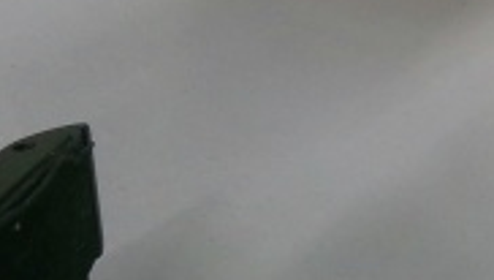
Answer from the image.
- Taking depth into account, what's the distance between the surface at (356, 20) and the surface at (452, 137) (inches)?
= 1.6
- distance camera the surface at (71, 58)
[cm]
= 14.7
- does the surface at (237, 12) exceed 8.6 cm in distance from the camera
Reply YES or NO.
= YES.
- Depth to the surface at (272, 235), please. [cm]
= 12.5
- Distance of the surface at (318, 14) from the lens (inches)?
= 6.1
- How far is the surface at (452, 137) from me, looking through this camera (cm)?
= 13.6
